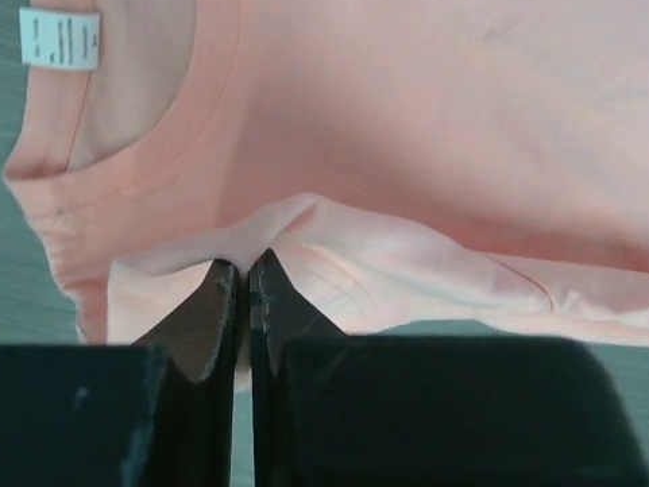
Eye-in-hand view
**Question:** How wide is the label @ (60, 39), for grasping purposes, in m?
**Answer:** 0.025 metres

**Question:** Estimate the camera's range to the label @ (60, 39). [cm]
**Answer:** 23.7 centimetres

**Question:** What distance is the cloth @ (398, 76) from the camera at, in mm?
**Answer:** 260 millimetres

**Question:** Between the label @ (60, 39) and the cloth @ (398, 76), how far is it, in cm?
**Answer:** 16.0 centimetres

